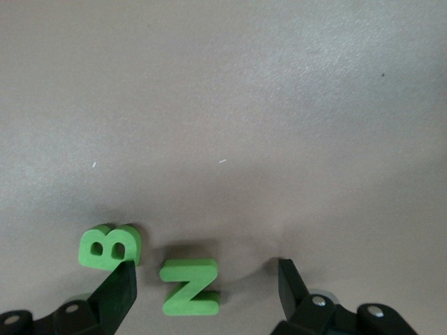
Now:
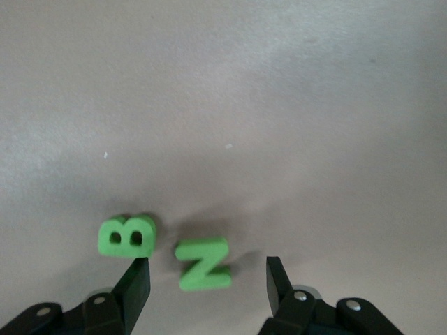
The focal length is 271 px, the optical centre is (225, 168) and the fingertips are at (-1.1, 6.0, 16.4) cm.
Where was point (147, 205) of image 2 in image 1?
[134, 218]
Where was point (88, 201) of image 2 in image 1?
[73, 211]
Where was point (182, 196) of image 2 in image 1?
[171, 211]
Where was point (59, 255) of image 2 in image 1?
[39, 266]
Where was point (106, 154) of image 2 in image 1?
[95, 164]
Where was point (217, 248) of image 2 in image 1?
[205, 271]
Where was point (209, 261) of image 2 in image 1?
[196, 284]
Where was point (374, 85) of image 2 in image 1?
[385, 101]
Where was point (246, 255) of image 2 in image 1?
[238, 281]
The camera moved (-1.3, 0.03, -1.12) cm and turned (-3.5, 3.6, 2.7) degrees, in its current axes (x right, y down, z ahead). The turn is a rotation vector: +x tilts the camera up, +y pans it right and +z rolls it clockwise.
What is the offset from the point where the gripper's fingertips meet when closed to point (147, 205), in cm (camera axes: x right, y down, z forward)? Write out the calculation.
Same point in image 1: (134, 218)
Lens distortion: small
Without the rotation = (134, 218) rotated by (3.5, -3.6, -2.7) degrees = (118, 207)
Shift in x = 118 - 147 = -29 px
Pixels from centre = 118 - 225 = -107 px
Depth = (focal length * move right - pixels from centre * move ahead) / shift = (271 * (-1.3) - (-107) * (-1.12)) / (-29) = (-352.3 - 119.84) / (-29) = -472.14 / (-29) = 16.3 cm
Right of the camera = (x - centre x) * depth / focal length = (147 - 225) * 16.3 / 271 = -4.7 cm
Down from the camera = (y - centre y) * depth / focal length = (205 - 168) * 16.3 / 271 = 2.2 cm
Offset = (right, down, depth) - fingertips = (-4.7, 2.2, 16.3) - (-1.1, 6.0, 16.4) = (-3.6, -3.8, -0.1) cm
Between the fingers? no
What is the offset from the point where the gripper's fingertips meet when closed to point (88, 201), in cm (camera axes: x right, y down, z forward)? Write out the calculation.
Same point in image 1: (73, 211)
Lens distortion: small
Without the rotation = (73, 211) rotated by (3.5, -3.6, -2.7) degrees = (53, 203)
Shift in x = 53 - 88 = -35 px
Pixels from centre = 53 - 225 = -172 px
Depth = (focal length * move right - pixels from centre * move ahead) / shift = (271 * (-1.3) - (-172) * (-1.12)) / (-35) = (-352.3 - 192.64) / (-35) = -544.94 / (-35) = 15.6 cm
Right of the camera = (x - centre x) * depth / focal length = (88 - 225) * 15.6 / 271 = -7.9 cm
Down from the camera = (y - centre y) * depth / focal length = (201 - 168) * 15.6 / 271 = 1.9 cm
Offset = (right, down, depth) - fingertips = (-7.9, 1.9, 15.6) - (-1.1, 6.0, 16.4) = (-6.8, -4.1, -0.8) cm
Between the fingers? no
